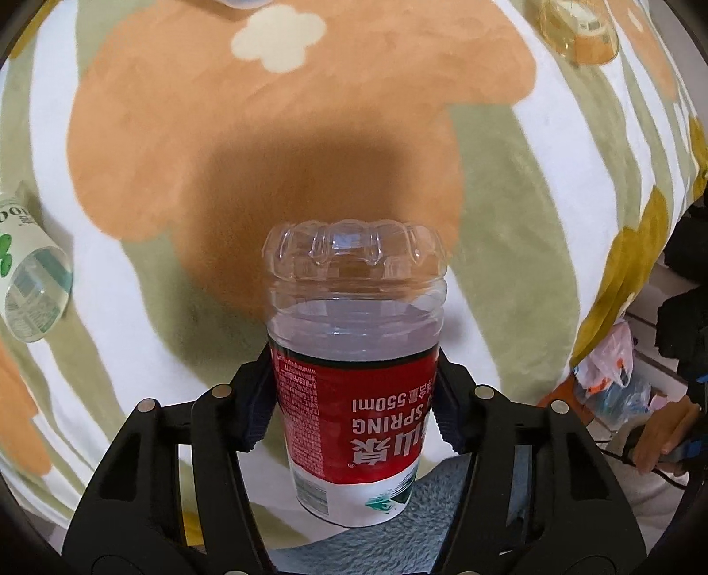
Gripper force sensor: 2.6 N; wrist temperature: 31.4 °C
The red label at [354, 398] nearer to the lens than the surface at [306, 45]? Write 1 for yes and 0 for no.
1
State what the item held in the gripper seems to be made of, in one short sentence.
It seems to be made of clear plastic.
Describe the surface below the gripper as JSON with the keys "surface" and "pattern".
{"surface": "soft fabric", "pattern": "orange flower shapes with green and white stripes"}
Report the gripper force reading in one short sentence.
The gripper force reading is 2.6 N.
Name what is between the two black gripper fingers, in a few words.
An upside-down bottle
